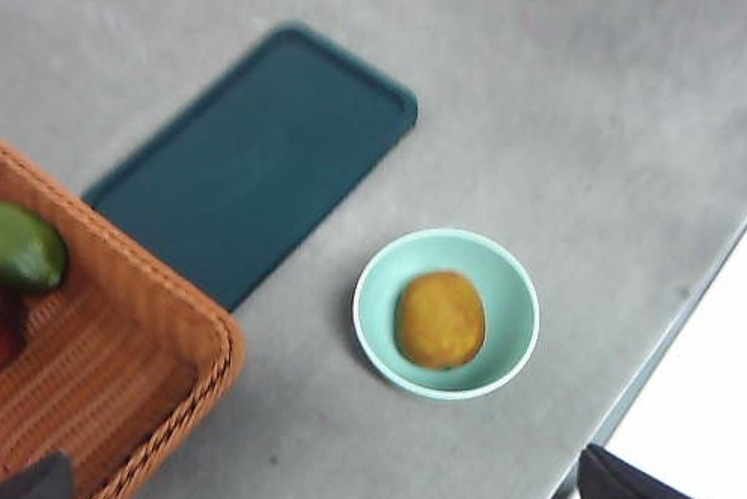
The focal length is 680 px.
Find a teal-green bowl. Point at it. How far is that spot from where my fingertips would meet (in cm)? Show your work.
Where the fingertips would meet: at (334, 468), depth: about 12.3 cm
Teal-green bowl: at (443, 249), depth: about 48.9 cm
Forward = object depth - fingertip depth = 48.9 - 12.3 = 36.6 cm
Right of the fingertips: about 8.1 cm
Down from the fingertips: about -6.9 cm
Distance = sqrt(forward^2 + right^2 + down^2) = sqrt(36.6^2 + 8.1^2 + (-6.9)^2) = 38.1 cm
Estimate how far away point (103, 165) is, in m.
0.578
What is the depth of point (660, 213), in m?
0.535
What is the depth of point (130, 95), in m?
0.609
